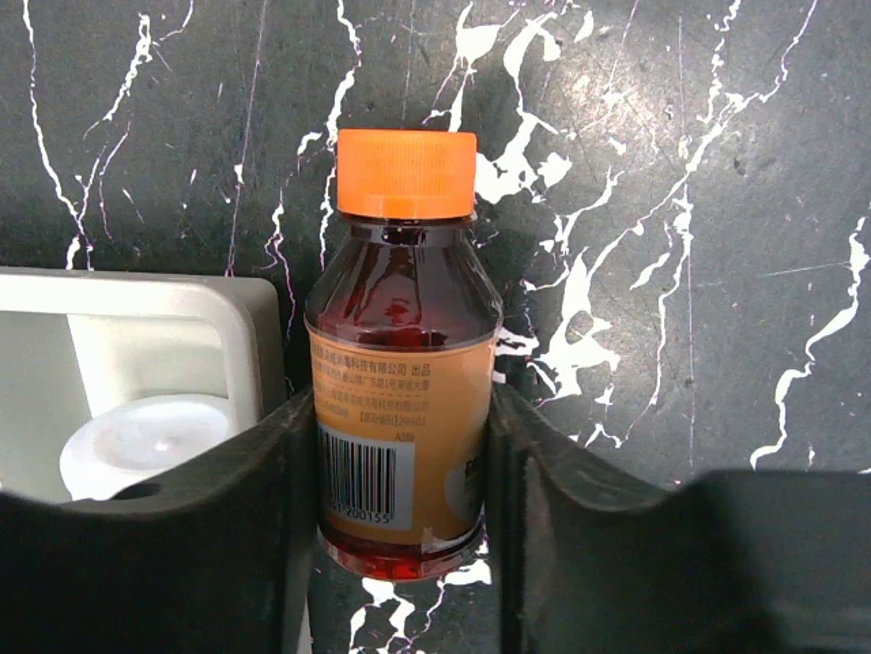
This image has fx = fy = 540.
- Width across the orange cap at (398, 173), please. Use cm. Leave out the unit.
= 1.6
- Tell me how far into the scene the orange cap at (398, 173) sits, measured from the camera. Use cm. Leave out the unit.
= 10.0
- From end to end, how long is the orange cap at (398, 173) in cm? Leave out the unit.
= 2.7
